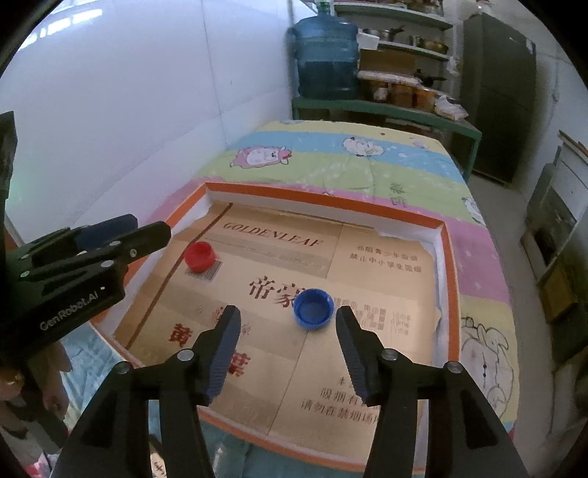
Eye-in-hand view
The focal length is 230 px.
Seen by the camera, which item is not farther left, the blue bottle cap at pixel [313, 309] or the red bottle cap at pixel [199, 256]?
The blue bottle cap
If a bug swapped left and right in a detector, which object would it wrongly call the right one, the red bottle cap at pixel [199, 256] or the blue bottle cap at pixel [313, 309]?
The red bottle cap
